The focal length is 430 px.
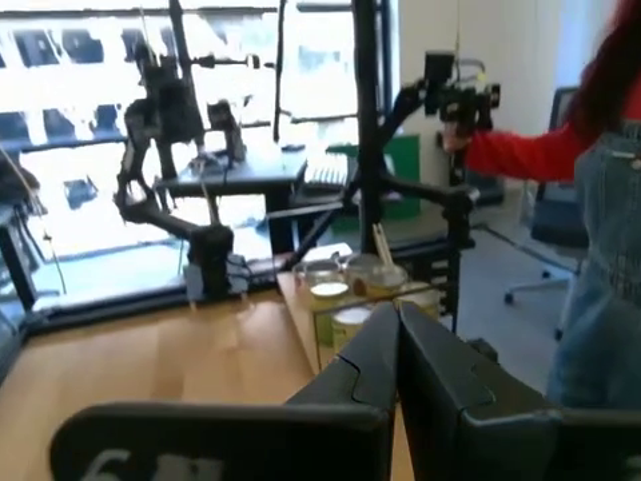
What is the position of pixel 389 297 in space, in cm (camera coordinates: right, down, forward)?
(10.7, 8.7, 65.7)

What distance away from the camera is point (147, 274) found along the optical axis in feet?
9.337

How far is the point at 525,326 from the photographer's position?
86.02 inches

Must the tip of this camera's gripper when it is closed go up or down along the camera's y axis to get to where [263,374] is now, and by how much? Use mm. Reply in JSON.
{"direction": "down", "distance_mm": 198}

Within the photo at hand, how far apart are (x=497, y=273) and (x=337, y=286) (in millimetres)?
2387

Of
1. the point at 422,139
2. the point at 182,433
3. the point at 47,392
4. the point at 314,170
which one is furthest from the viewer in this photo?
the point at 422,139

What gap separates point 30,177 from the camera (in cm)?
244.8

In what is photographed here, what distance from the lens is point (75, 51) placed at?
2907mm

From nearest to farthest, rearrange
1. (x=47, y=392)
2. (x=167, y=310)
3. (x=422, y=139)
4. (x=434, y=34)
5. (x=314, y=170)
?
(x=47, y=392) → (x=167, y=310) → (x=314, y=170) → (x=434, y=34) → (x=422, y=139)

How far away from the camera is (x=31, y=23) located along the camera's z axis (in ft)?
9.195

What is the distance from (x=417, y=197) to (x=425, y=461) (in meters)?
1.008

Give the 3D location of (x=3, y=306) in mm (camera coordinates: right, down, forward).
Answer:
(-1711, 359, 2458)

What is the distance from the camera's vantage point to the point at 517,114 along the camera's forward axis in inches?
134.45

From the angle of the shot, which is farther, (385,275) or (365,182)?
(365,182)

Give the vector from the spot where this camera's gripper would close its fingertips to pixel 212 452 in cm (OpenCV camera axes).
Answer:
(-2.8, -0.2, -7.2)

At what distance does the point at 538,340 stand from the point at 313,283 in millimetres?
1808

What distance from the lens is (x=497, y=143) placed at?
810 millimetres

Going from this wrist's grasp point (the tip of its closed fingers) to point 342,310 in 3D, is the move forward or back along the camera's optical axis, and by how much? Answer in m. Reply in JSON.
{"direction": "forward", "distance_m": 0.501}

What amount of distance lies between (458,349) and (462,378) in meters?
0.012

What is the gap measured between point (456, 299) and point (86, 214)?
9.511ft

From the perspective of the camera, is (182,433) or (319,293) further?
(319,293)

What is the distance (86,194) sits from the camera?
124.18 inches

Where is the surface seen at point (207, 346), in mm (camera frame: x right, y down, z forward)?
(-201, 192, 794)

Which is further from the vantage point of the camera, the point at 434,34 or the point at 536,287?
the point at 434,34

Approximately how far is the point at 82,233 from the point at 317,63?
6.944ft

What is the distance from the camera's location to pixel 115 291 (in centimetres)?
99.9

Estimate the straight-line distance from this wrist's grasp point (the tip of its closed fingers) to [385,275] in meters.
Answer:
0.587
